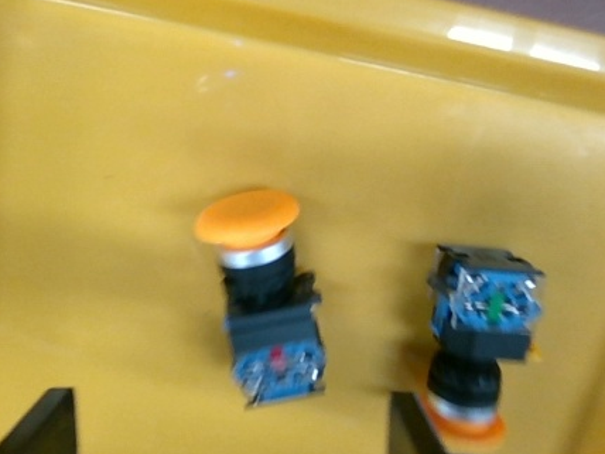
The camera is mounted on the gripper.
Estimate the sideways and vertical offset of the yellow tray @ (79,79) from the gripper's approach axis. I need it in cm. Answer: left by 6.2 and up by 10.2
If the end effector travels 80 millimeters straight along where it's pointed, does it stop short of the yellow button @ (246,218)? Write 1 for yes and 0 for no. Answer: 0
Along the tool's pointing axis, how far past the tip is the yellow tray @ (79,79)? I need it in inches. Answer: 2.1
